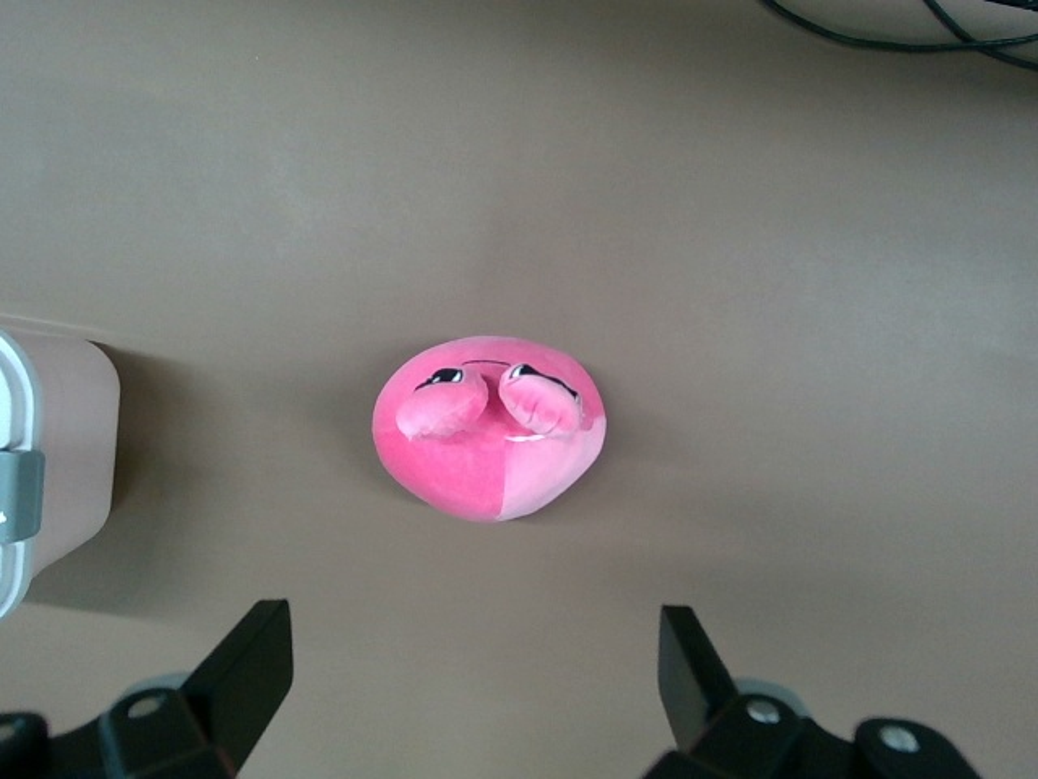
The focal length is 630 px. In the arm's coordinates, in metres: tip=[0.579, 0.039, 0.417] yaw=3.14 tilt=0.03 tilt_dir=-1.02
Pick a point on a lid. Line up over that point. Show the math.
Lid: pixel (20, 388)
Spot straight below the gripper: (509, 447)
Offset right in the picture ≈ -0.342 m
Offset up in the picture ≈ 0.042 m
Picture right, in the arm's axes = (cos(yaw), sin(yaw)) = (cos(3.14), sin(3.14)) = (-1.000, 0.002)
Picture up, in the arm's axes = (-sin(yaw), cos(yaw)) = (-0.002, -1.000)
Move = offset right × picture right + offset up × picture up = -0.342 × (-1.000, 0.002) + 0.042 × (-0.002, -1.000) = (0.342, -0.043) m
New position = tip + move = (0.579, 0.039) + (0.342, -0.043) = (0.921, -0.004) m
Distance to move = √(0.342² + (-0.043)²) = 0.345 m
Lined up already (within 0.02 m)? 0.345 ≥ 0.02, so no
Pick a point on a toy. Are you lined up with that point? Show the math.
Toy: pixel (488, 422)
Spot straight below the gripper: (509, 447)
Offset right in the picture ≈ -0.013 m
Offset up in the picture ≈ 0.017 m
Picture right, in the arm's axes = (cos(yaw), sin(yaw)) = (cos(3.14), sin(3.14)) = (-1.000, 0.002)
Picture up, in the arm's axes = (-sin(yaw), cos(yaw)) = (-0.002, -1.000)
Move = offset right × picture right + offset up × picture up = -0.013 × (-1.000, 0.002) + 0.017 × (-0.002, -1.000) = (0.013, -0.017) m
New position = tip + move = (0.579, 0.039) + (0.013, -0.017) = (0.592, 0.022) m
Distance to move = √(0.013² + (-0.017)²) = 0.021 m
Lined up (within 0.02 m)? 0.021 ≥ 0.02, so no
